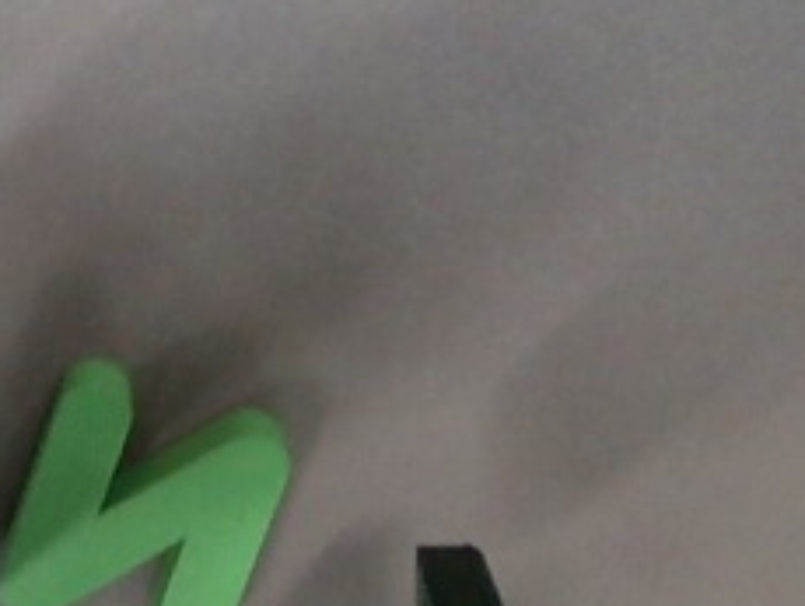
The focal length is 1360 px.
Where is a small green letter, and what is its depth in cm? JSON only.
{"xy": [201, 502], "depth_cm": 16.6}
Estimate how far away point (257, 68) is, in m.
0.167
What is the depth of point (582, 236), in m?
0.172
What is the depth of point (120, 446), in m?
0.164
